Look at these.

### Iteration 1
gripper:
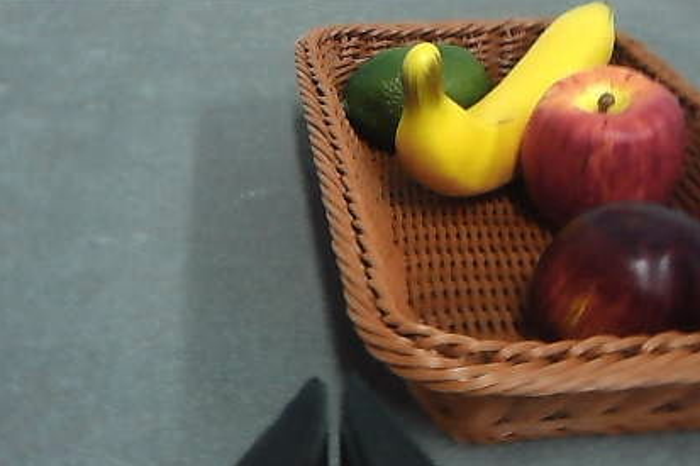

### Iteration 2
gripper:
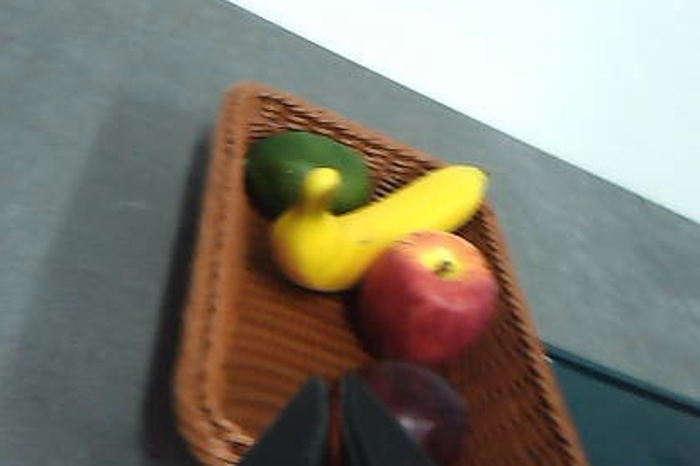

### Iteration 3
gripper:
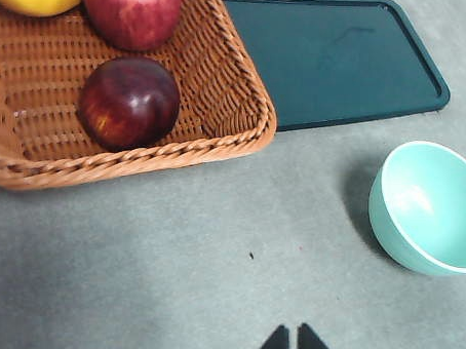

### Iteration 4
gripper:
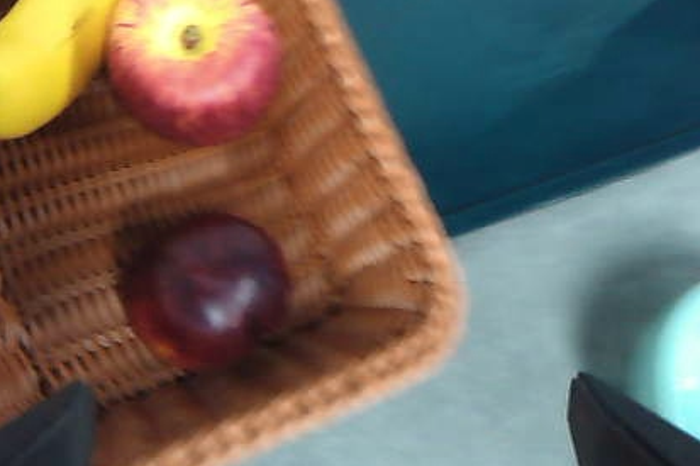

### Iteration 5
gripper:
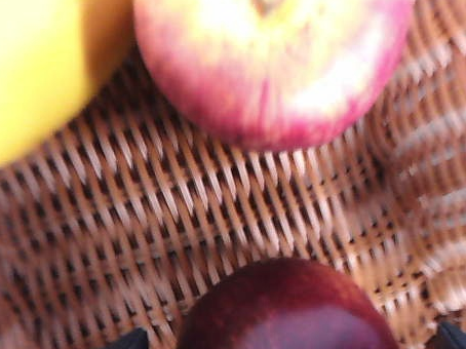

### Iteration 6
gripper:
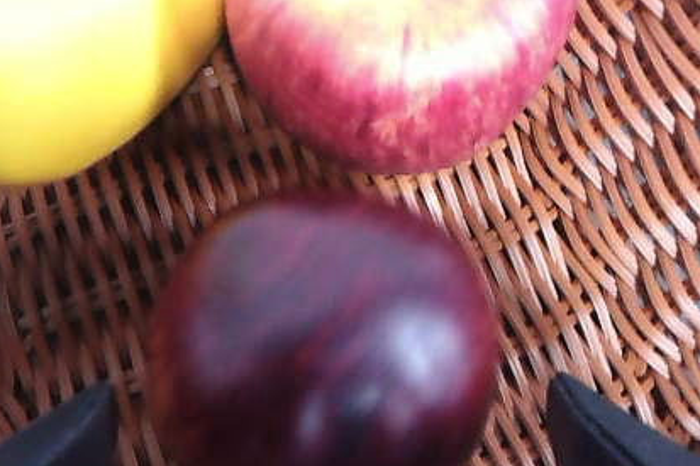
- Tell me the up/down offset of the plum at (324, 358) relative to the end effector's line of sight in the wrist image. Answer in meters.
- Around 0.013 meters up, I think.
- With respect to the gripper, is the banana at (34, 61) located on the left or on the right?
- Hmm, left.
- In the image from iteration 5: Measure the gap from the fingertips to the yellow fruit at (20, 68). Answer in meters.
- roughly 0.092 meters
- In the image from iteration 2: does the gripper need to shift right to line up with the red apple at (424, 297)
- yes
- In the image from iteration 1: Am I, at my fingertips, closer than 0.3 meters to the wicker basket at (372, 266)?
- yes
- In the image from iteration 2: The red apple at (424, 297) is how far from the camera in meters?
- Close to 0.385 meters.
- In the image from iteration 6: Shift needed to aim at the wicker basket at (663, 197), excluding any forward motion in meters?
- Move 0.069 meters to the right and 0.017 meters up to align with the wicker basket at (663, 197).
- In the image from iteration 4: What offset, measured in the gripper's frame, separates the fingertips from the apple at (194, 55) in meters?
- 0.055 meters to the left, 0.025 meters up and 0.192 meters forward to get there.
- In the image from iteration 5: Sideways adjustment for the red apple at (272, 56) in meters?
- Maybe 0.006 meters to the left.
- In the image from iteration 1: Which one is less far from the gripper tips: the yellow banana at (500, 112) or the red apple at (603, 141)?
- Should be the red apple.
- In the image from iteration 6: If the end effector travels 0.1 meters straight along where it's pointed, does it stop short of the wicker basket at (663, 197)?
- no
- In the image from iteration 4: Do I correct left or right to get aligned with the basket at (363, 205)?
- Right, that's it.
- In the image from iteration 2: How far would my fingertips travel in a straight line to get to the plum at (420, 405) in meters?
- Roughly 0.207 meters.
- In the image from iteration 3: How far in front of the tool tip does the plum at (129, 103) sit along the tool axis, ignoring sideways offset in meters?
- Around 0.196 meters to go.
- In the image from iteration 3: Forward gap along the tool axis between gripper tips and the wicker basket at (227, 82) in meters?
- 0.268 meters.
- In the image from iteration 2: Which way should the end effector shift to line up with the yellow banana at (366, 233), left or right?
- Should be right.
